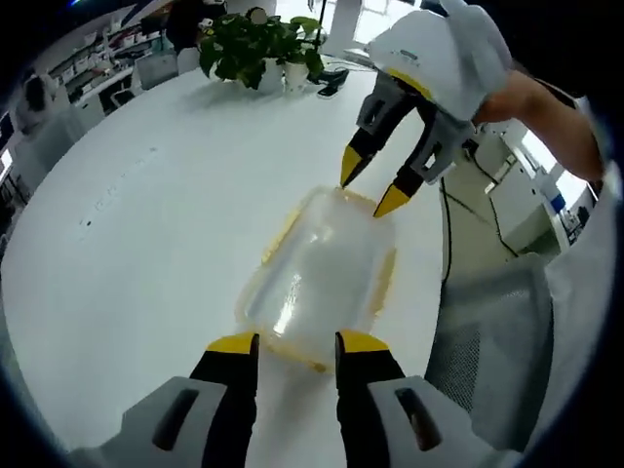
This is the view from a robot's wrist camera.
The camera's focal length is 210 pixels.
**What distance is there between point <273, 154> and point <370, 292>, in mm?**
282mm.

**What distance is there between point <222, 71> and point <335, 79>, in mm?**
399mm.

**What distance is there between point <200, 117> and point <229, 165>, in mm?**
241mm.

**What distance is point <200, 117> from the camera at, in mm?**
410mm.

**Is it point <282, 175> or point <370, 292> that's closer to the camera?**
Point <370, 292>.

